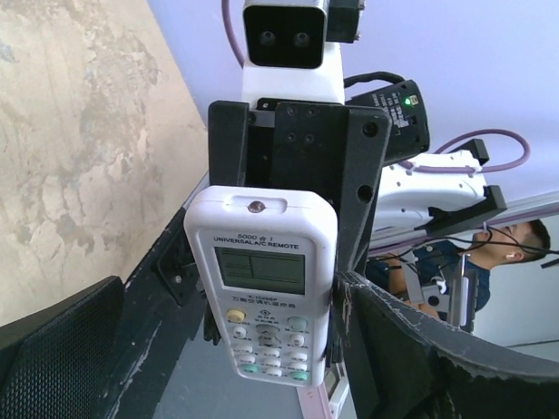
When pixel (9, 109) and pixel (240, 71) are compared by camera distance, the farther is pixel (240, 71).
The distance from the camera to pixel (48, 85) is 37.4 cm.
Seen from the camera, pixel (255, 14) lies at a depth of 19.6 cm.
